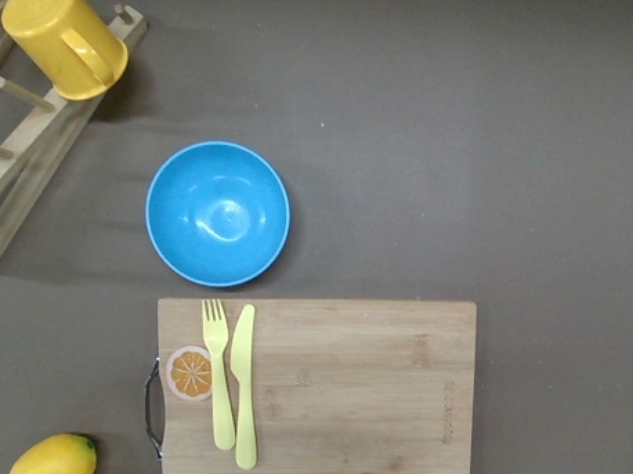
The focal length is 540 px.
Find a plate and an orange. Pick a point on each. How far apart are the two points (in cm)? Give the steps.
Plate: at (216, 214), depth ≈ 54.0 cm
Orange: at (188, 369), depth ≈ 55.3 cm
Difference in the image plane ≈ 16.1 cm
Depth difference = 55.3 − 54.0 = 1.3 cm
Distance = √(difference in the image plane² + depth difference²) = √(16.1² + 1.3²) = 16.2 cm
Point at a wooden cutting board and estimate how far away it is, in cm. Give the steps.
Position in the image: (364, 393)
Edges: (166, 408), (472, 411)
Size in pixels = √((472 − 166)² + (411 − 408)²) = 306 px
Real size ≈ 32.1 cm
Depth = focal length × real size ÷ size in pixels = 540 × 32.1 ÷ 306 = 56.6 cm
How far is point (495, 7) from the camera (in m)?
0.54
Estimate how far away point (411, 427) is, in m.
0.57
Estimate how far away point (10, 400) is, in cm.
56.9
